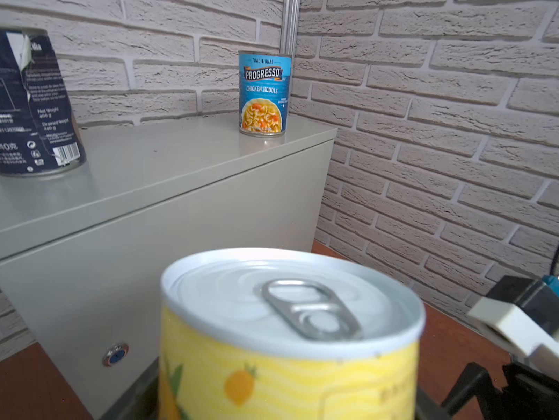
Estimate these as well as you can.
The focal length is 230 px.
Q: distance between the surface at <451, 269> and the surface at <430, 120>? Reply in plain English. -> The surface at <451, 269> and the surface at <430, 120> are 13 inches apart.
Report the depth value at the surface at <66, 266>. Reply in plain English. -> From the look of it, the surface at <66, 266> is 8 inches from the camera.
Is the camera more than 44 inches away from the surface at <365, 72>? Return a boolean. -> False
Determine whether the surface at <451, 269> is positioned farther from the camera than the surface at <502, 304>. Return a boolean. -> True
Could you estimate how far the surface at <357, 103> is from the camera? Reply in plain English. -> The camera is separated from the surface at <357, 103> by 24 inches.
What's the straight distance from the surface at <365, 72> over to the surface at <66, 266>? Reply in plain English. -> As the crow flies, the surface at <365, 72> to the surface at <66, 266> is 25 inches.
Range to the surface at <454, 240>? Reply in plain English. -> Measured from the camera, the surface at <454, 240> is 22 inches away.
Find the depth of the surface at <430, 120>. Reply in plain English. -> Relative to the camera, the surface at <430, 120> sits at a depth of 21 inches.
